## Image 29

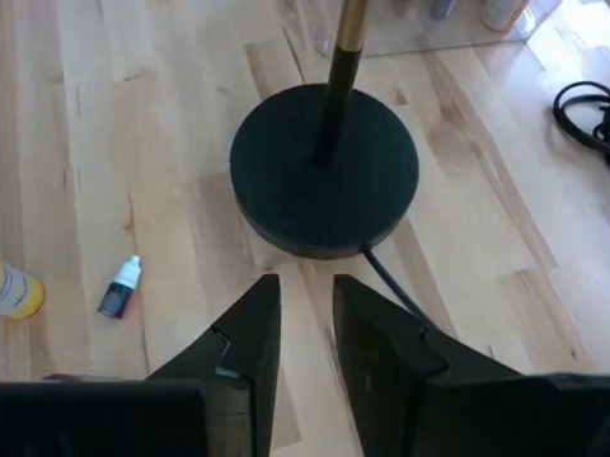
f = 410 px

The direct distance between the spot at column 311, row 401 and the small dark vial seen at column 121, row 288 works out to 15.9 centimetres.
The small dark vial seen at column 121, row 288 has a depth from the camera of 29.5 centimetres.
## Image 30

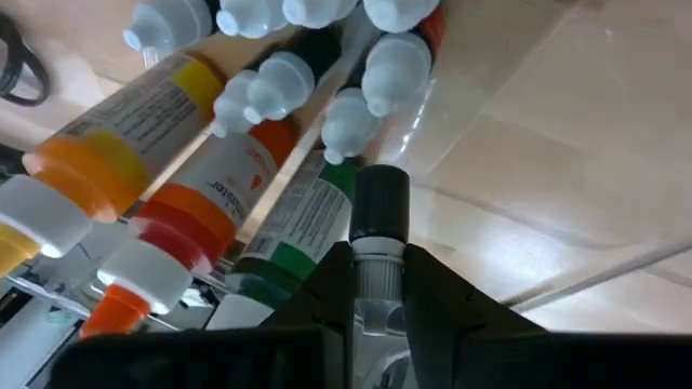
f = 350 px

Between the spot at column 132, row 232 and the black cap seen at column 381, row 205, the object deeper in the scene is the spot at column 132, row 232.
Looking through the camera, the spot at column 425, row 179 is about 17.2 centimetres away.
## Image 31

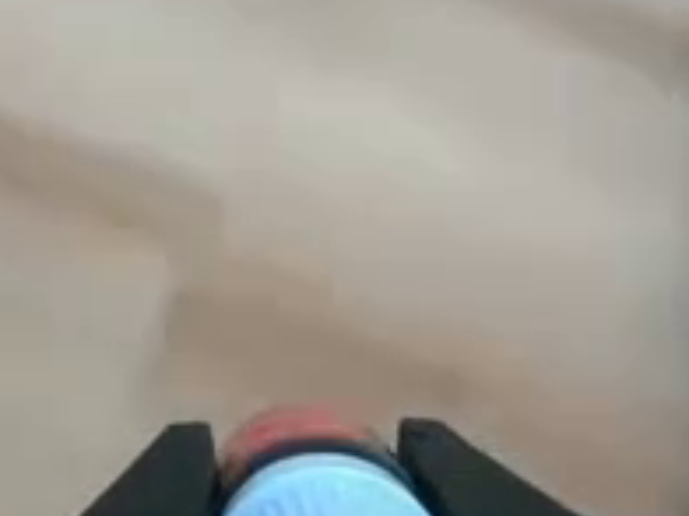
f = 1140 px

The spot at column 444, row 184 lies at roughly 27.0 centimetres from the camera.
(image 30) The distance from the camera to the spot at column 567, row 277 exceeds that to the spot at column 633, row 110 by 7.0 centimetres.
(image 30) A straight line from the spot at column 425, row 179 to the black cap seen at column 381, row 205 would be 7.6 centimetres long.
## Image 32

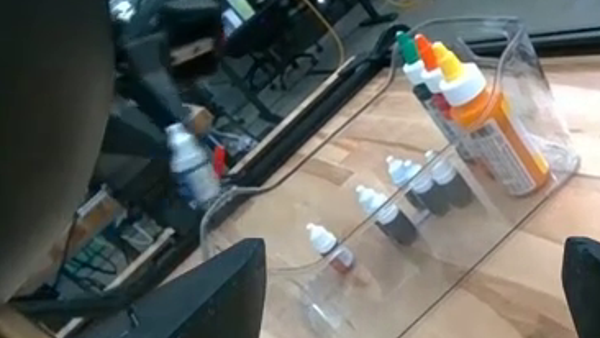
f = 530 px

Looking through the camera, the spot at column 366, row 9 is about 517.9 centimetres away.
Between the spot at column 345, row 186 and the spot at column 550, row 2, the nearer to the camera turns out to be the spot at column 345, row 186.
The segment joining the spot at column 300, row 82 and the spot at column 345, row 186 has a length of 456.9 centimetres.
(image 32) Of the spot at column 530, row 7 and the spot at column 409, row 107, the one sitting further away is the spot at column 530, row 7.
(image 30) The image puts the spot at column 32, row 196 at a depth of 10.1 centimetres.
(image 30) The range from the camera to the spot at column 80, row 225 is 10.9 centimetres.
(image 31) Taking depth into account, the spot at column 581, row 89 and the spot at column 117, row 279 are 11.6 centimetres apart.
